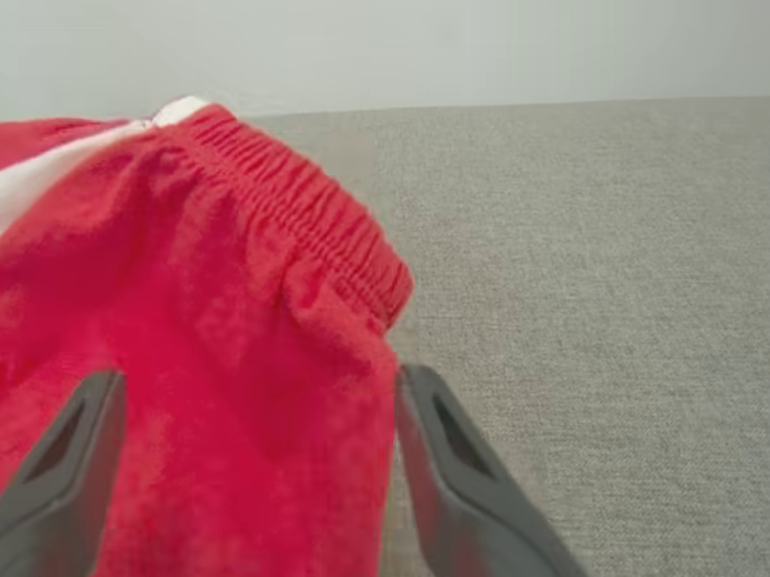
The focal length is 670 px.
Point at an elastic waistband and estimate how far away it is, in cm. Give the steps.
Position in the image: (255, 164)
Edges: (196, 110), (408, 296)
Size in the image = √((408 − 196)² + (296 − 110)²) = 282 px
Actual size ≈ 6.6 cm
Distance from the camera = focal length × actual size / size in the image = 670 × 6.6 / 282 = 15.7 cm
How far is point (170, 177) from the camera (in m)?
0.149
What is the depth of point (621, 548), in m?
0.174
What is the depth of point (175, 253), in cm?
15.2
